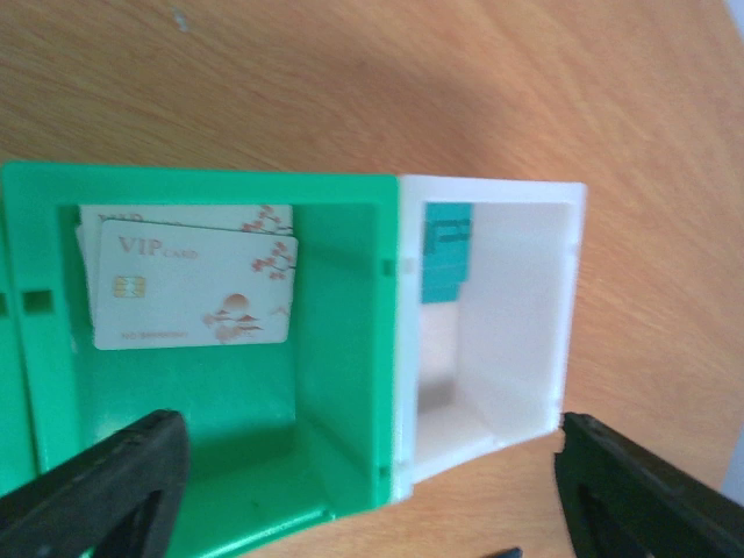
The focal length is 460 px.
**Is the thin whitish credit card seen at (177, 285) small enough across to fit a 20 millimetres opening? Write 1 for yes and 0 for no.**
0

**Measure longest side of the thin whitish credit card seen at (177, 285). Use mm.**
85 millimetres.

